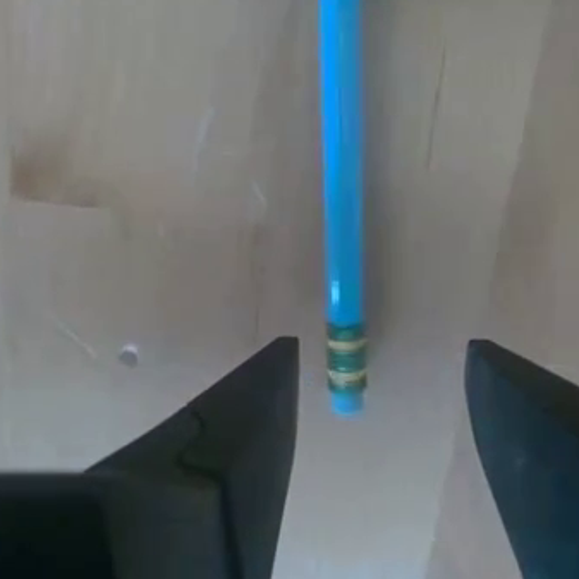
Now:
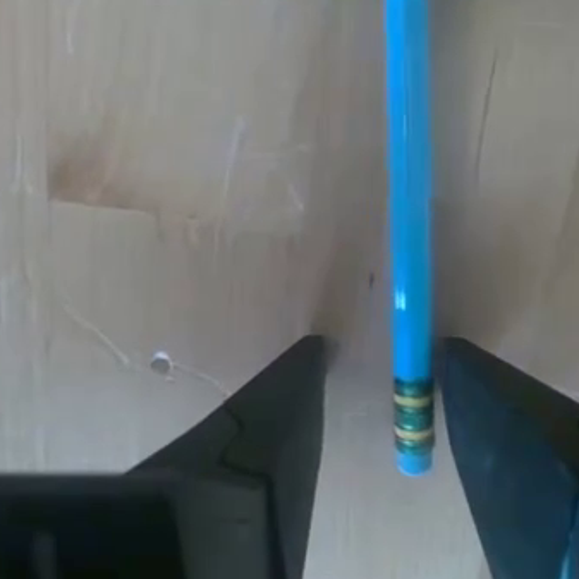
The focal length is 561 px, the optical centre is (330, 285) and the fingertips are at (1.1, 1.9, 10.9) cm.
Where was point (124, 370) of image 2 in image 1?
[91, 364]
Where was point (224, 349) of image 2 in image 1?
[189, 342]
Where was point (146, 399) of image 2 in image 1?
[115, 392]
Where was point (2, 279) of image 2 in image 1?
out of view
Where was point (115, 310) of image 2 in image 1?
[83, 307]
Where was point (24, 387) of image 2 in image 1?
out of view
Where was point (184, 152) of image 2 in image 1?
[148, 155]
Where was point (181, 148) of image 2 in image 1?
[145, 151]
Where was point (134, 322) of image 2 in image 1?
[101, 318]
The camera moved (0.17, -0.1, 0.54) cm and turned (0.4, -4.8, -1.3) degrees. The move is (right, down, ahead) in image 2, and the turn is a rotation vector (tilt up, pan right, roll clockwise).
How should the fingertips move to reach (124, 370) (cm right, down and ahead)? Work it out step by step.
Match in image 1: (91, 364)
Lens distortion: small
Corrected for the turn = (91, 364) rotated by (-0.4, 4.8, 1.3) degrees = (143, 361)
Shift in x = 143 - 124 = 19 px
Pixels from centre = 143 - 330 = -187 px
Depth = (focal length × move right - pixels from centre × move ahead) / shift = (561 × 0.17 - (-187) × 0.54) / 19 = (95.37 - (-100.98)) / 19 = 196.35 / 19 = 10.3 cm
Right of the camera = (x - centre x) × depth / focal length = (124 - 330) × 10.3 / 561 = -3.8 cm
Down from the camera = (y - centre y) × depth / focal length = (370 - 285) × 10.3 / 561 = 1.6 cm
Offset = (right, down, depth) - fingertips = (-3.8, 1.6, 10.3) - (1.1, 1.9, 10.9) = (-4.9, -0.3, -0.6) cm
Would the fingertips close on that exact spot? maybe
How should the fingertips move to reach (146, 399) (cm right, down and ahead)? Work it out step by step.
Match in image 1: (115, 392)
Lens distortion: small
Corrected for the turn = (115, 392) rotated by (-0.4, 4.8, 1.3) degrees = (165, 389)
Shift in x = 165 - 146 = 19 px
Pixels from centre = 165 - 330 = -165 px
Depth = (focal length × move right - pixels from centre × move ahead) / shift = (561 × 0.17 - (-165) × 0.54) / 19 = (95.37 - (-89.1)) / 19 = 184.47 / 19 = 9.7 cm
Right of the camera = (x - centre x) × depth / focal length = (146 - 330) × 9.7 / 561 = -3.2 cm
Down from the camera = (y - centre y) × depth / focal length = (399 - 285) × 9.7 / 561 = 2.0 cm
Offset = (right, down, depth) - fingertips = (-3.2, 2.0, 9.7) - (1.1, 1.9, 10.9) = (-4.3, 0.1, -1.2) cm
Would the fingertips close on that exact spot? maybe
